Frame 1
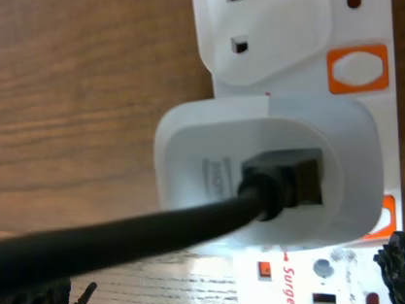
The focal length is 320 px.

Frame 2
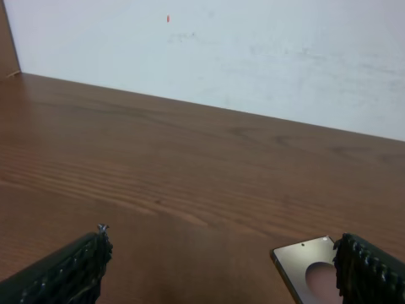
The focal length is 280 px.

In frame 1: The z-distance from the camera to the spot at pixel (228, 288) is 161 millimetres.
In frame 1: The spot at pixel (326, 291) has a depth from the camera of 118 millimetres.
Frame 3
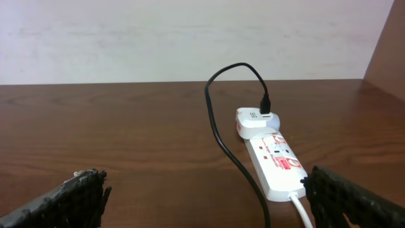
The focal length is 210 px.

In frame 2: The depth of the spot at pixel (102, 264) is 100 millimetres.
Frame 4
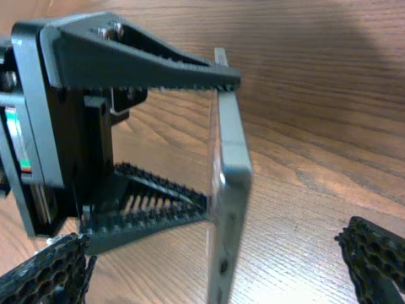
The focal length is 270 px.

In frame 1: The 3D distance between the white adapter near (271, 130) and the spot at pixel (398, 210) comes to 66 millimetres.
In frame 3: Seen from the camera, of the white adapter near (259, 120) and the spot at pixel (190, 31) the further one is the spot at pixel (190, 31).
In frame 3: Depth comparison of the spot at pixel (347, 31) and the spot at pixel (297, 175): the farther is the spot at pixel (347, 31).
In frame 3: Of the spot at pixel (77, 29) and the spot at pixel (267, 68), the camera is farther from the spot at pixel (267, 68).
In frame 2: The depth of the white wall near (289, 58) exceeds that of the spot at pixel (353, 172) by 94 millimetres.
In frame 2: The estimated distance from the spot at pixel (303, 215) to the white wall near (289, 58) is 334 millimetres.
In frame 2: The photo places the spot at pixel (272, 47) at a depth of 536 millimetres.
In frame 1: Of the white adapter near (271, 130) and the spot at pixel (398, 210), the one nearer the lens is the white adapter near (271, 130).
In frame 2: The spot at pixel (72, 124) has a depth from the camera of 494 millimetres.
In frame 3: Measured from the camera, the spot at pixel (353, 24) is 565 millimetres away.
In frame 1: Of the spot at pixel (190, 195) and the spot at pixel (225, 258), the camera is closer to the spot at pixel (190, 195).
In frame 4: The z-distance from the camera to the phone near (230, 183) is 70 millimetres.
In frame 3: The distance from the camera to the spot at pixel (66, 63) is 574 millimetres.
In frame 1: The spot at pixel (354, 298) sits 115 millimetres from the camera.
